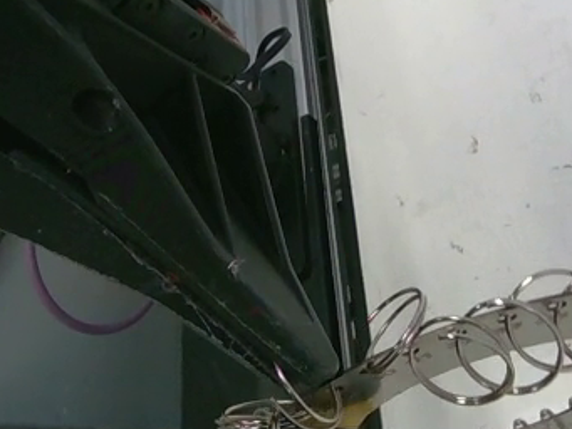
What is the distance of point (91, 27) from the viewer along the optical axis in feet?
0.436

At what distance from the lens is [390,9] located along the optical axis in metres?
0.506

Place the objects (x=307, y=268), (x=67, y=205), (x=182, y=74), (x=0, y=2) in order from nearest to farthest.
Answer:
(x=0, y=2) < (x=67, y=205) < (x=182, y=74) < (x=307, y=268)

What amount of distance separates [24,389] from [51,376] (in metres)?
0.041

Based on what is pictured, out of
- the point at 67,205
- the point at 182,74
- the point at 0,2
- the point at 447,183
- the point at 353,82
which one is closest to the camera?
the point at 0,2

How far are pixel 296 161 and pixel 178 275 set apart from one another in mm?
362

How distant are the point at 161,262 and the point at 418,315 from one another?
0.262 m

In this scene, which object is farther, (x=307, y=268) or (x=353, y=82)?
(x=353, y=82)

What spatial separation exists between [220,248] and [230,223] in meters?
0.012

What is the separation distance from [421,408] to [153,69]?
0.940 ft

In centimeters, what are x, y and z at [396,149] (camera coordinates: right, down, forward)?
(7.6, -4.5, 45.2)

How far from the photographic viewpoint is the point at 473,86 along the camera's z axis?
430 millimetres

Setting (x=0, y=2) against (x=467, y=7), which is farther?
(x=467, y=7)

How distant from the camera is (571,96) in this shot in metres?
0.383

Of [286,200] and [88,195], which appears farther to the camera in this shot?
[286,200]

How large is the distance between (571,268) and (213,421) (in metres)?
0.256

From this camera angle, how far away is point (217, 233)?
0.139 metres

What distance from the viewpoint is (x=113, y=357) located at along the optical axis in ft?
1.847

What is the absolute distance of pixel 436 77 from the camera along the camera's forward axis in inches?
17.81

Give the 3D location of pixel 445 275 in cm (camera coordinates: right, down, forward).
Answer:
(9.4, 3.5, 39.6)

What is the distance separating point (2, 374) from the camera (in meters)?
0.662

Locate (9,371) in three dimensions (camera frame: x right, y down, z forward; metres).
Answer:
(-0.271, 0.153, 0.658)

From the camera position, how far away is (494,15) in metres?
0.439
